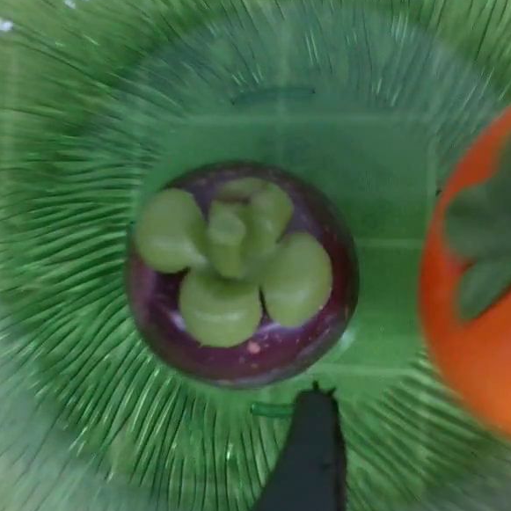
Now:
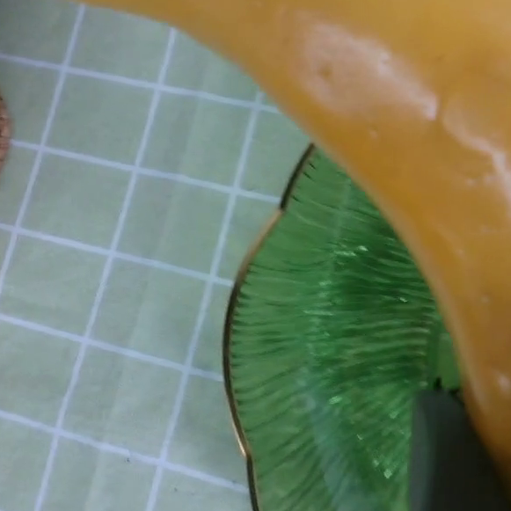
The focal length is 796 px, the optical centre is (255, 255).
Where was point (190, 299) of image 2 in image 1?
out of view
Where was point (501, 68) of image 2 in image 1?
out of view
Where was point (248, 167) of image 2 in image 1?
out of view
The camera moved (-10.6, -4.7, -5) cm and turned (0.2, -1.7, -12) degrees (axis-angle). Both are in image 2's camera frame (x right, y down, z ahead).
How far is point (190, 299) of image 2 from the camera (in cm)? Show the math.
Match in image 1: out of view, so can't triangulate
Depth ≈ 34.4 cm
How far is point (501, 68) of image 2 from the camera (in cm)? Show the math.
Match in image 1: out of view, so can't triangulate
Depth ≈ 7.3 cm
